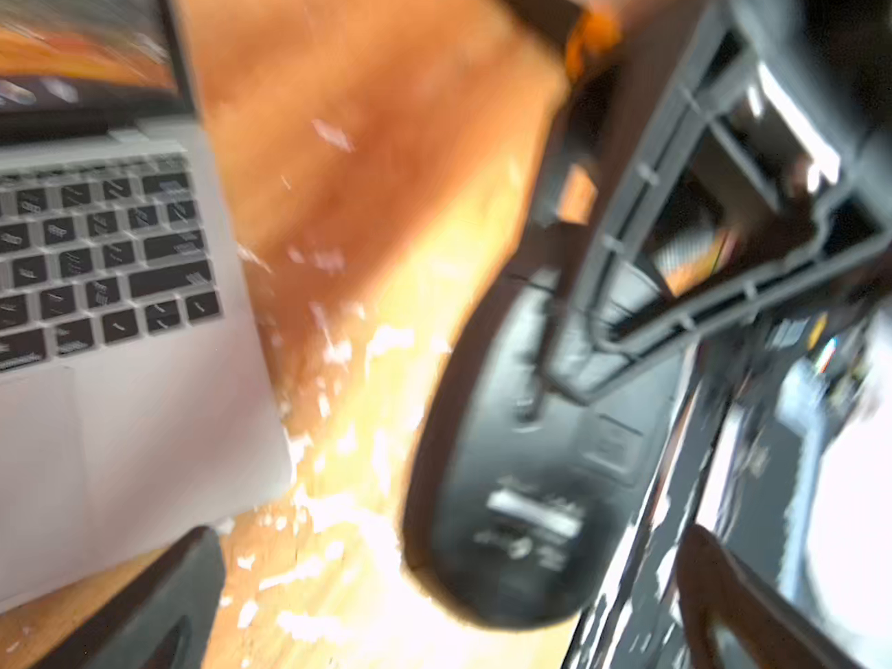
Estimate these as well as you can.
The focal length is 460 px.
Operator: How far forward, along the gripper's axis, is the slim silver-grey laptop from the tips of the jaws (millimetres)? Digits only.
Robot: 105
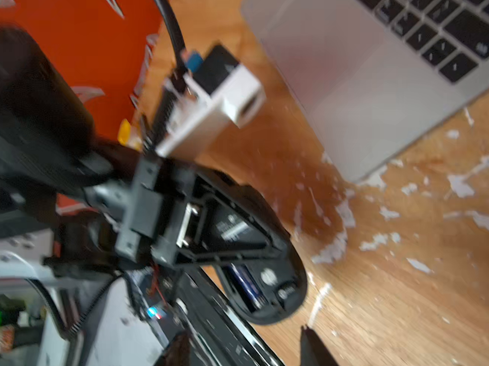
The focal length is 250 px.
Operator: How far forward, along the gripper's axis, is the slim silver-grey laptop from the tips of the jaws (millimetres)? Digits only.
Robot: 176
